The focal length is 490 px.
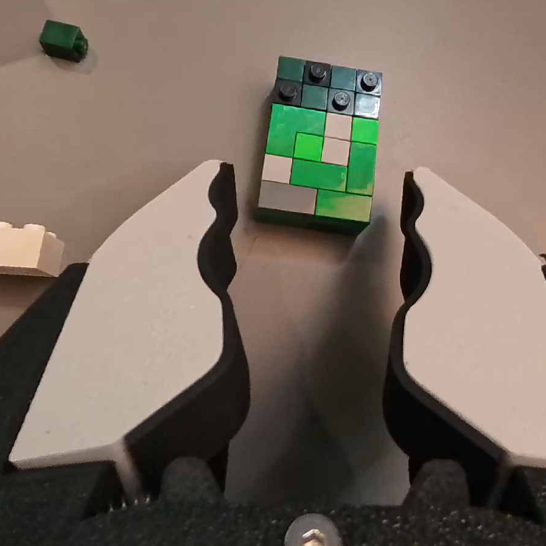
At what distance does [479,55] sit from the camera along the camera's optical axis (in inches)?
6.43

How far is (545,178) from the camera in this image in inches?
6.21

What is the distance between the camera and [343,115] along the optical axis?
13.9 centimetres

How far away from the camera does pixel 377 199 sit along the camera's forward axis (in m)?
0.15

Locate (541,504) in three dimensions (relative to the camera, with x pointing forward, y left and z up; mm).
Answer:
(58, -32, -26)

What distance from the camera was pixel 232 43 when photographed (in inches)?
6.20

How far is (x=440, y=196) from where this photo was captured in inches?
4.20

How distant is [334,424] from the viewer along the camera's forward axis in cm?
14.3

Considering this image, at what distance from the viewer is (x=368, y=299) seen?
14.8 cm

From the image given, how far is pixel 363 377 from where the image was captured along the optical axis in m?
0.14
